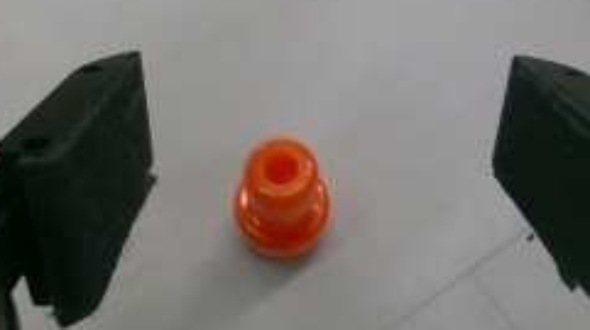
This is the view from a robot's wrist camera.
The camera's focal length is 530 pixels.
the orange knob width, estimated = 24 mm
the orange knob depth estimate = 123 mm
